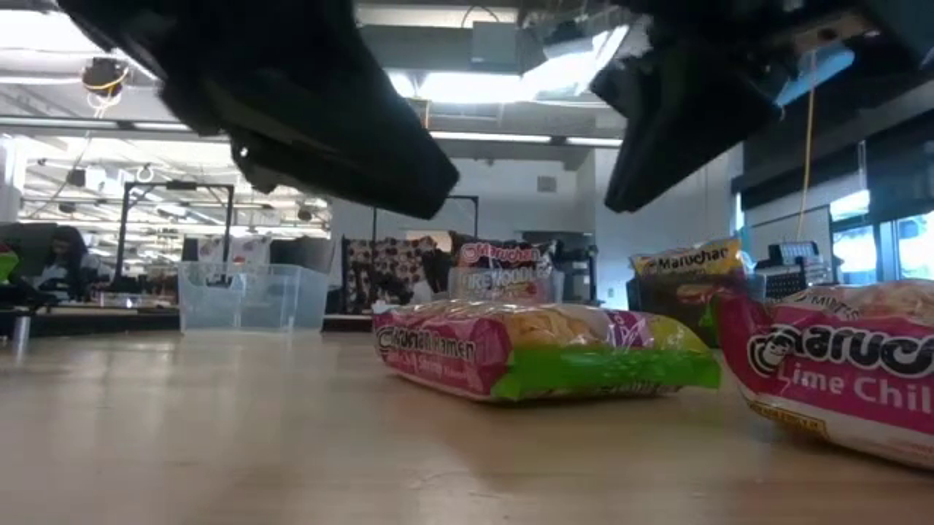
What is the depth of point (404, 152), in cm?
16.0
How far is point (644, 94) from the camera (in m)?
0.26
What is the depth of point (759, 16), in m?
0.20
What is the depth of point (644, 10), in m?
0.26
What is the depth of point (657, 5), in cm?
24.9
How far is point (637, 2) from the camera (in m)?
0.25
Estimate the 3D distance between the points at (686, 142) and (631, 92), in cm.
4.8
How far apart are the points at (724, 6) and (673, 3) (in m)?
0.03
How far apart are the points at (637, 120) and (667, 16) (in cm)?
6.0
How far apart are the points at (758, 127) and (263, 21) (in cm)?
22.0
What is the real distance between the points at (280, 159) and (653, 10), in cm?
20.9
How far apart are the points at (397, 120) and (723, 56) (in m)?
0.15
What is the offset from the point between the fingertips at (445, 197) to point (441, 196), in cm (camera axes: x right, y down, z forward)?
-0.1, 0.2, -1.7
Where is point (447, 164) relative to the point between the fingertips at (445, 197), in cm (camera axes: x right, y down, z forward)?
0.1, -0.9, -1.7
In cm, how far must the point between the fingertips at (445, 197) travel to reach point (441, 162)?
2.0
